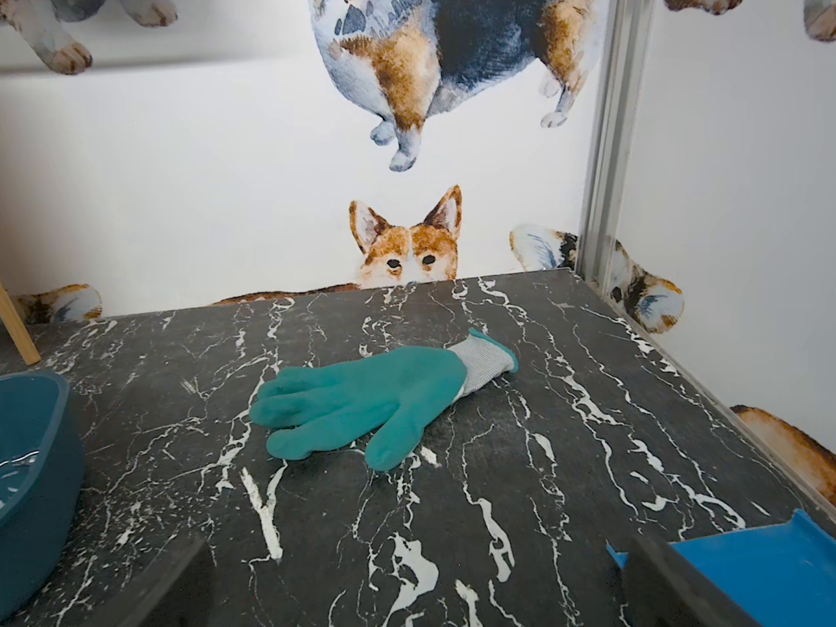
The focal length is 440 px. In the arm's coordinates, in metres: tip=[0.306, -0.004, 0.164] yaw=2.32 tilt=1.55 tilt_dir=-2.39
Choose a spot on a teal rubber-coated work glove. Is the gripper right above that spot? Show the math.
Teal rubber-coated work glove: pixel (394, 389)
Going straight down, the gripper lands: below the image
Gap right in the image ≈ -0.031 m
Gap up in the image ≈ 0.230 m
Image right, in the arm's axes = (cos(yaw), sin(yaw)) = (cos(2.32), sin(2.32)) = (-0.681, 0.732)
Image up, in the arm's axes = (-sin(yaw), cos(yaw)) = (-0.732, -0.681)
Move = gap right · image right + gap up · image up = -0.031 · (-0.681, 0.732) + 0.230 · (-0.732, -0.681) = (-0.147, -0.179) m
Target = tip + move = (0.306, -0.004) + (-0.147, -0.179) = (0.159, -0.183) m
Length of the move = √((-0.147)² + (-0.179)²) = 0.232 m
Lined up (within 0.02 m)? 0.232 ≥ 0.02, so no
